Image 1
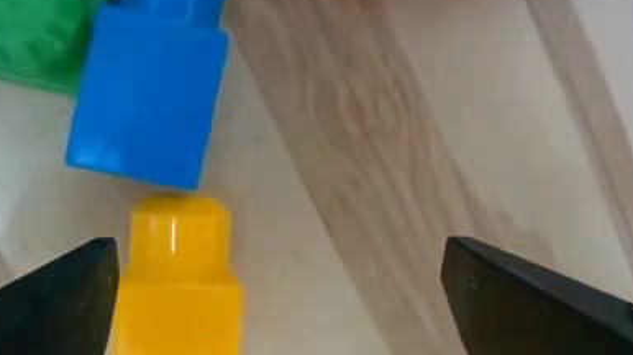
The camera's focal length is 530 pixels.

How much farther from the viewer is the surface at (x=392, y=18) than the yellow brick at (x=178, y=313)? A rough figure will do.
4 cm

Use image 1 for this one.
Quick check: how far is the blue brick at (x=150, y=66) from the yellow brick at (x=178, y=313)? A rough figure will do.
6 cm

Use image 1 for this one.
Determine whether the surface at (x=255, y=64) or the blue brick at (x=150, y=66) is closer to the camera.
The blue brick at (x=150, y=66)

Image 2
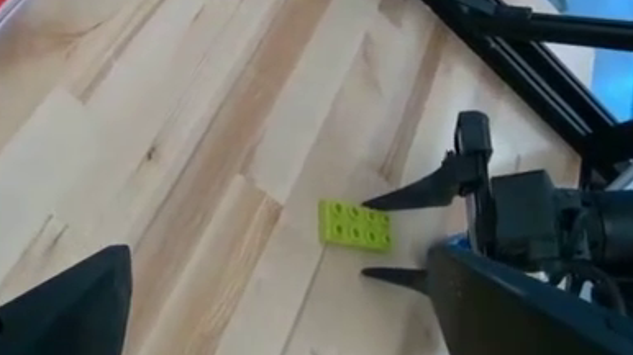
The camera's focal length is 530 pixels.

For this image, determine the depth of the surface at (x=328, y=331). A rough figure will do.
39 cm

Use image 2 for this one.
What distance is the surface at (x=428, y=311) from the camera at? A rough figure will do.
45 cm

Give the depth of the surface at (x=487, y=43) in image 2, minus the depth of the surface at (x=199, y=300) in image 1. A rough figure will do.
46 cm

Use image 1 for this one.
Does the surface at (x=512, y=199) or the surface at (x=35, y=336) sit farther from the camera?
The surface at (x=512, y=199)

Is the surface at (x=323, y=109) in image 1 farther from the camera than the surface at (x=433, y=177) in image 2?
Nope

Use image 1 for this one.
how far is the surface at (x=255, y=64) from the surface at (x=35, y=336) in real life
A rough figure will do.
11 cm

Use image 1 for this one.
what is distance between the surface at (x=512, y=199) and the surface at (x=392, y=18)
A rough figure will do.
7 cm

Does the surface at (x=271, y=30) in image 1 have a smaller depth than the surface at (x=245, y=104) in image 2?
Yep

